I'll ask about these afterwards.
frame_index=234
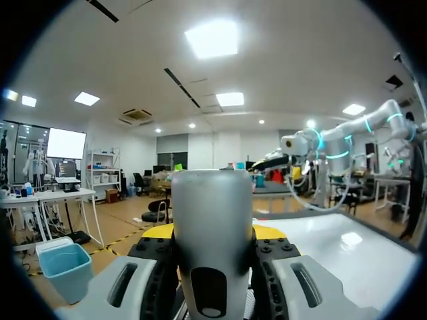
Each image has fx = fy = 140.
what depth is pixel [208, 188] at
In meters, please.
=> 0.07 m.
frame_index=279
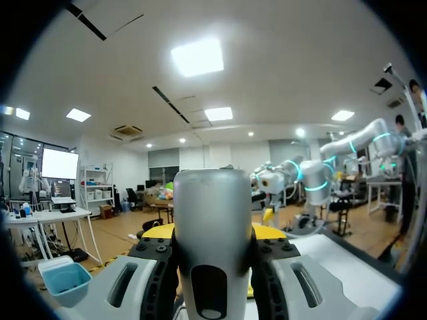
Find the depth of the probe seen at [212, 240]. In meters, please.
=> 0.07 m.
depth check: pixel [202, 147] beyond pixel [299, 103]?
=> Yes.
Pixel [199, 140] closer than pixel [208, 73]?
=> No.
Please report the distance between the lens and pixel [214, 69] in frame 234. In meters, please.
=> 1.98 m.
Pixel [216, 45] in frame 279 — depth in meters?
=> 1.22 m.
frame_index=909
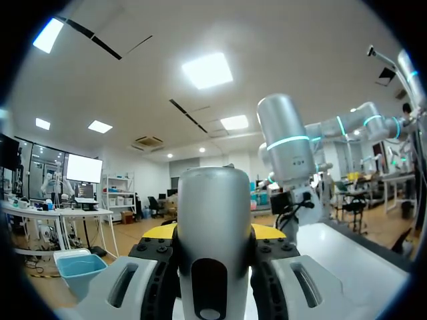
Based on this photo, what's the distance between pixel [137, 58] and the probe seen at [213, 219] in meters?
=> 2.11 m.
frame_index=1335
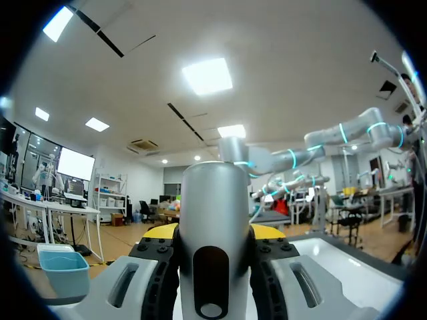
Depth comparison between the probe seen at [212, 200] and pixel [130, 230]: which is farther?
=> Pixel [130, 230].
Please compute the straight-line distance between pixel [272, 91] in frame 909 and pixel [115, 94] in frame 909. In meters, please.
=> 2.85 m.
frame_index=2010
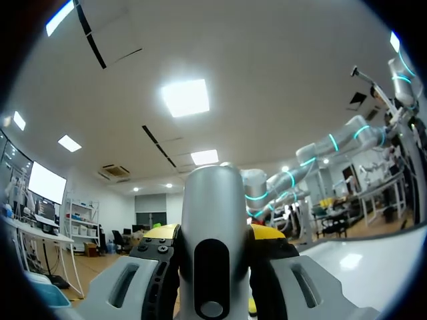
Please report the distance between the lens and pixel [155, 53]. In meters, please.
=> 1.12 m.
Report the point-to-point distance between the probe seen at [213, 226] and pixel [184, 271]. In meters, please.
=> 0.04 m.
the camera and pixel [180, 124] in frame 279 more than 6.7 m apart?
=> No.
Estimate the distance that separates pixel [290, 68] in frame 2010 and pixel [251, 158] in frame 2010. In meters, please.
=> 2.64 m.
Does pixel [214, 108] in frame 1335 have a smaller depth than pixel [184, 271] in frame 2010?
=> No.
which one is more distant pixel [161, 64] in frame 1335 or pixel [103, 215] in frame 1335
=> Pixel [103, 215] in frame 1335.
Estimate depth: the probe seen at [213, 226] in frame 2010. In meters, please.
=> 0.08 m.
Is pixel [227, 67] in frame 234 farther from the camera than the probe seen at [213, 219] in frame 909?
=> Yes.
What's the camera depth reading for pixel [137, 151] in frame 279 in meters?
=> 5.18 m.
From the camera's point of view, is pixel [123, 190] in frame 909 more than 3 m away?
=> Yes.
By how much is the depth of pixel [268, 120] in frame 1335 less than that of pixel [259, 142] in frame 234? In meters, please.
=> 1.98 m.
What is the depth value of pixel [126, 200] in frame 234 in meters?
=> 3.54 m.
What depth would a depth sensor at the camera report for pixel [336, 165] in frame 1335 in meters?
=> 4.11 m.
